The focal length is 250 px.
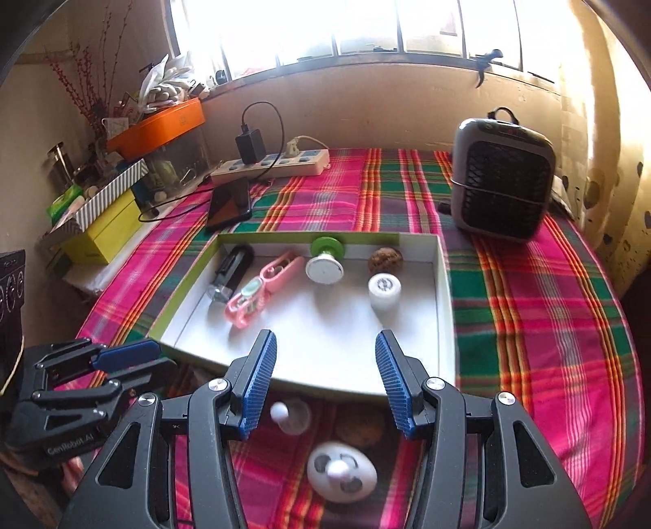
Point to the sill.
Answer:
(366, 57)

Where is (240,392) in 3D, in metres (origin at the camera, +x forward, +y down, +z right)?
(0.073, 0.040, -0.028)

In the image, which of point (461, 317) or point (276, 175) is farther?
point (276, 175)

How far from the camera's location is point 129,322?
0.802ft

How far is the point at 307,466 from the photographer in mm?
119

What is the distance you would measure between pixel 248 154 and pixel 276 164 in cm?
7.2

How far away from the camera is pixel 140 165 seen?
1.288ft

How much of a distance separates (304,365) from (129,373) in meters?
0.127

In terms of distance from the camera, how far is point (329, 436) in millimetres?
142

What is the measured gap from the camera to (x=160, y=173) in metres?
0.472

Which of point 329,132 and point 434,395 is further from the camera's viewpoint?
point 329,132

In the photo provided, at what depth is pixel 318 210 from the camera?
1.080 ft

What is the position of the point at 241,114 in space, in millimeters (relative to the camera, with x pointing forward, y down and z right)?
(513, -398, -209)

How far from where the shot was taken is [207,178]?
0.548 m

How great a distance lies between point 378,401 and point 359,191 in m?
0.297

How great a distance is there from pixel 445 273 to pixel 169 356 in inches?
10.03

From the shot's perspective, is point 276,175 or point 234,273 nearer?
point 234,273

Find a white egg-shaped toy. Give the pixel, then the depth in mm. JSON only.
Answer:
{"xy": [342, 470], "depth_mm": 108}

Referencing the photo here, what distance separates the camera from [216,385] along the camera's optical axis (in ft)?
0.246
